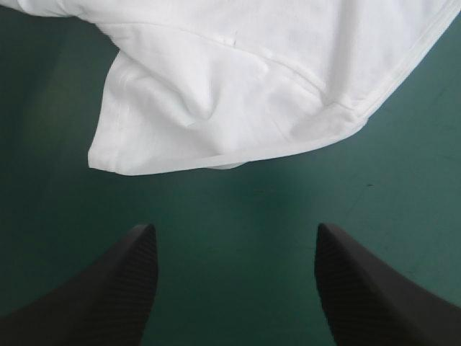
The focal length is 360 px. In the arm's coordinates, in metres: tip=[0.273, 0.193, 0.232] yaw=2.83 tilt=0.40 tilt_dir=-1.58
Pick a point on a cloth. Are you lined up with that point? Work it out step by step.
Cloth: at (226, 83)
Spot straight below the gripper: (254, 202)
Error right in the image ≈ -0.022 m
Error up in the image ≈ 0.088 m
Image right, in the arm's axes = (cos(yaw), sin(yaw)) = (cos(2.83), sin(2.83)) = (-0.952, 0.307)
Image up, in the arm's axes = (-sin(yaw), cos(yaw)) = (-0.307, -0.952)
Move = error right · image right + error up · image up = -0.022 · (-0.952, 0.307) + 0.088 · (-0.307, -0.952) = (-0.006, -0.091) m
New position = tip + move = (0.273, 0.193) + (-0.006, -0.091) = (0.267, 0.102) m
Distance to move = √((-0.006)² + (-0.091)²) = 0.091 m
Lined up (within 0.02 m)? 0.091 ≥ 0.02, so no
